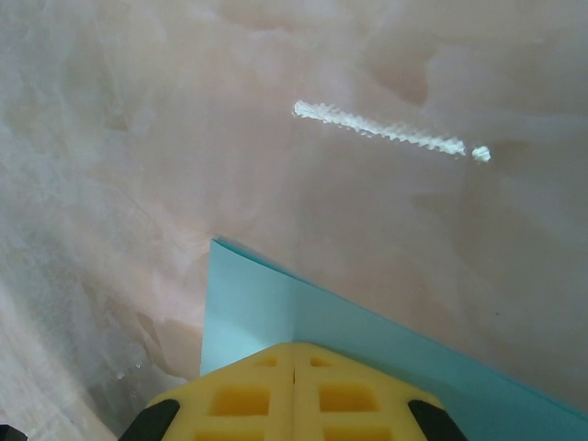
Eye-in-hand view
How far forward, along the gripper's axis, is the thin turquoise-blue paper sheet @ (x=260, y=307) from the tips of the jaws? 0.009 m
